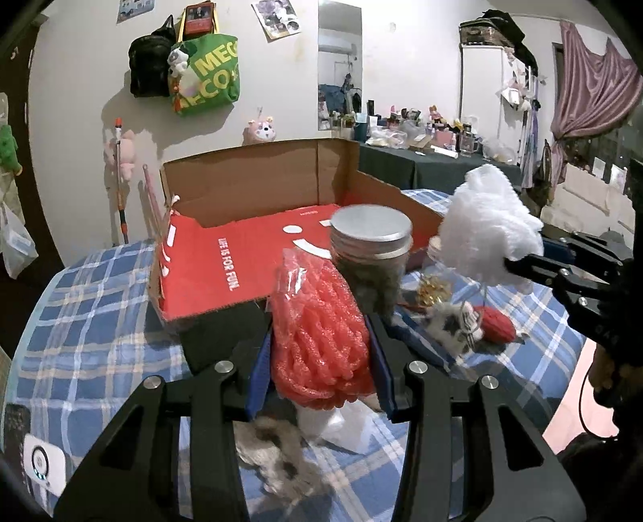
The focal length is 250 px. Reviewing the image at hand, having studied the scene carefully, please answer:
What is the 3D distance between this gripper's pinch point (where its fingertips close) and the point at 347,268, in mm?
49

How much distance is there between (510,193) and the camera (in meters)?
0.129

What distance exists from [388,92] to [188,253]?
1.594 metres

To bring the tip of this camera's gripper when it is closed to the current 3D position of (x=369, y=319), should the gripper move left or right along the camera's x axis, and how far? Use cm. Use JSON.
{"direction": "right", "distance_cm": 2.3}

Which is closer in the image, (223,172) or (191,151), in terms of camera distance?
(223,172)

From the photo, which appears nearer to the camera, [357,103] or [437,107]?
[357,103]

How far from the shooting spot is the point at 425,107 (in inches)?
58.21

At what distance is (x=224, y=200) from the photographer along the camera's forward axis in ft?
1.358

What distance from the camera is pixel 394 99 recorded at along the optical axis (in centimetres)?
136.1

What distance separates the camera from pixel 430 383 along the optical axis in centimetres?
6.6

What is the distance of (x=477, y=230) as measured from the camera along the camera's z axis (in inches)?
5.31

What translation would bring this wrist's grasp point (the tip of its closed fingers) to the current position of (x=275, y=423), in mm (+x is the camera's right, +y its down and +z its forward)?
(-31, 85, 16)

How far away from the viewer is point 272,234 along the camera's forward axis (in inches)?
15.75

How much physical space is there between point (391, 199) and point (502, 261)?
11.11 inches

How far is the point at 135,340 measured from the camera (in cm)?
20.7

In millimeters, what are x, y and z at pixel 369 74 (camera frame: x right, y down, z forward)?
(306, -1118, 1208)

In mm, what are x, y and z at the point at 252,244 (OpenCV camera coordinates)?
(-103, -18, 373)

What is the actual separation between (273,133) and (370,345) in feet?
4.110

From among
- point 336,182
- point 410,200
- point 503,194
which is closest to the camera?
point 503,194

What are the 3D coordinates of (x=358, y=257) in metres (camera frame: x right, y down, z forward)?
(0.025, 0.001, 0.157)

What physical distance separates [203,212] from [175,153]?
35.88 inches

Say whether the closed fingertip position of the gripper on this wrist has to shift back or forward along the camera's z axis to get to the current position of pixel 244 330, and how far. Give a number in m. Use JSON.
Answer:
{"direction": "forward", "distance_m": 0.029}

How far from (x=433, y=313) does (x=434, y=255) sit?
6.1 cm

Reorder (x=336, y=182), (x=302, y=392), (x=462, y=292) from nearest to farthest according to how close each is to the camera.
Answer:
1. (x=302, y=392)
2. (x=462, y=292)
3. (x=336, y=182)

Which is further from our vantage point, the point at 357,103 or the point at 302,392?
the point at 357,103

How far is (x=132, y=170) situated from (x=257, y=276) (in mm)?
1098

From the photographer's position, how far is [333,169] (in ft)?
1.557
